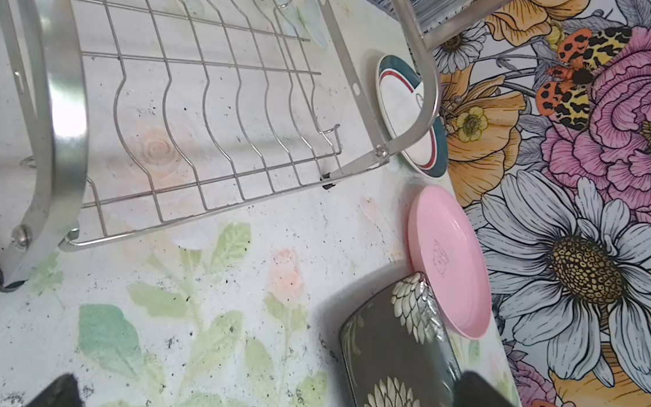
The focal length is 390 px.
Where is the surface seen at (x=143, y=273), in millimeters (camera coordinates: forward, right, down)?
(254, -126, 44)

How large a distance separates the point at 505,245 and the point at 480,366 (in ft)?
0.793

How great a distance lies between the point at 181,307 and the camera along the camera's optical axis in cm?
26.8

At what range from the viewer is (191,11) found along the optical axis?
1.147 feet

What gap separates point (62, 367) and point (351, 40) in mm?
544

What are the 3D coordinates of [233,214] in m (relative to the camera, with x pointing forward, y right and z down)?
(0.328, -0.082, 0.008)

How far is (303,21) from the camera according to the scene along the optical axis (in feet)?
1.662

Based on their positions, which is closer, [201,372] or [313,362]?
[201,372]

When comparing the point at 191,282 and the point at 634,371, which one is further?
the point at 634,371

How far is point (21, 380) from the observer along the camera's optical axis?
7.42 inches

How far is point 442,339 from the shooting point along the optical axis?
506 mm

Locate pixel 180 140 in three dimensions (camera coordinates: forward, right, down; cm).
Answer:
(30.3, -12.0, -4.9)

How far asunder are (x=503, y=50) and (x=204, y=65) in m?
0.633

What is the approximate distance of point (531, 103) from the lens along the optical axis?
0.739 m

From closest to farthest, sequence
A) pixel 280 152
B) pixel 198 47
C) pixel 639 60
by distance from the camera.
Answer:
pixel 198 47
pixel 280 152
pixel 639 60

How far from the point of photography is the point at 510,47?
2.500ft

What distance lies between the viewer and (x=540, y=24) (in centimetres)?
73.1

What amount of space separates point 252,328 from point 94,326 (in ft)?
0.406

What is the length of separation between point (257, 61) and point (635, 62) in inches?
23.41

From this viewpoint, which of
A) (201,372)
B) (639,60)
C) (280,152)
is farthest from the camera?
(639,60)

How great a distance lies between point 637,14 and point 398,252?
0.518 meters

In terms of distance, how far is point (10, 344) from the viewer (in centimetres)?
18.8

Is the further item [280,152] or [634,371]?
[634,371]
